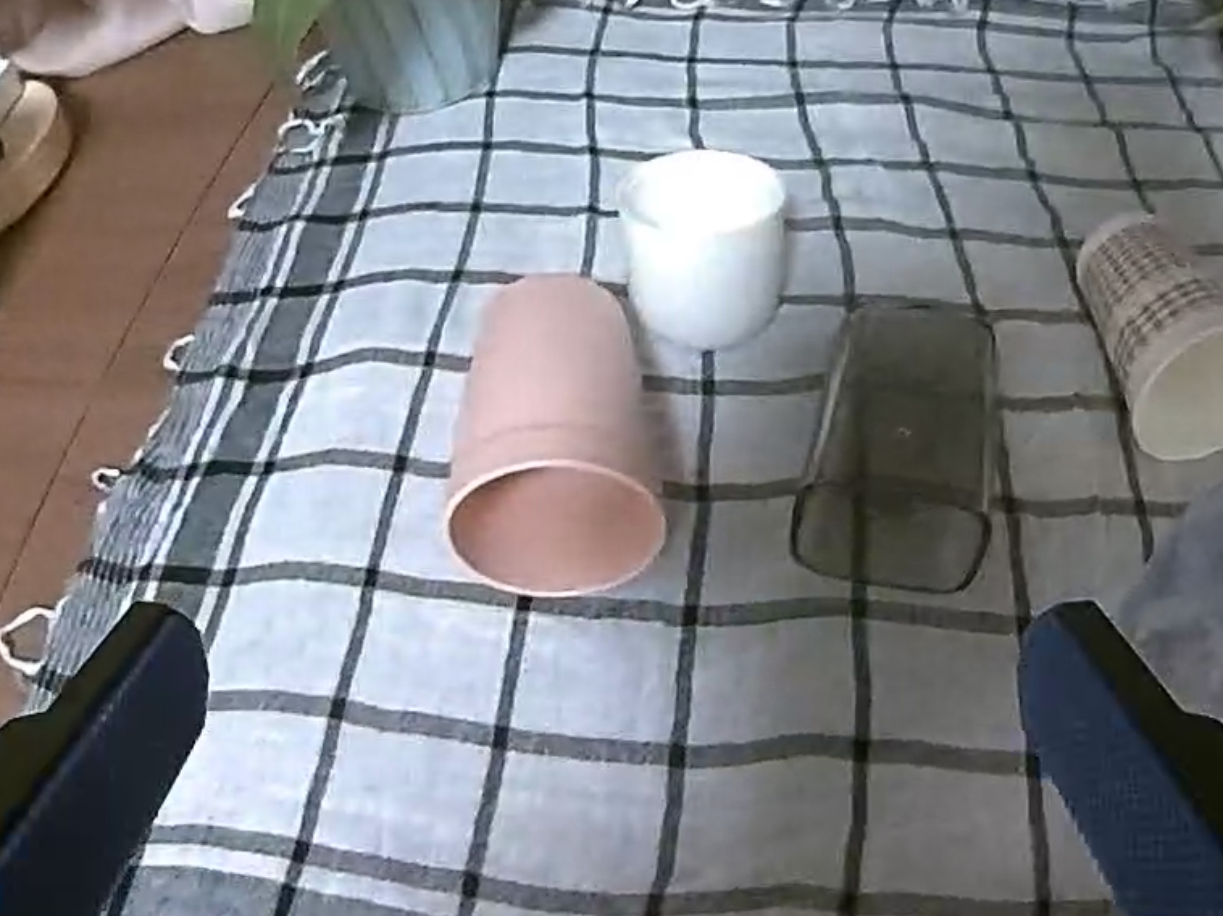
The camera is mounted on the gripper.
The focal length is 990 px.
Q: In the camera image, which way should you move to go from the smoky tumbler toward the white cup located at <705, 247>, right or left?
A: Left.
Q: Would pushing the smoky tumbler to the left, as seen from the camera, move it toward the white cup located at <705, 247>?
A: Yes.
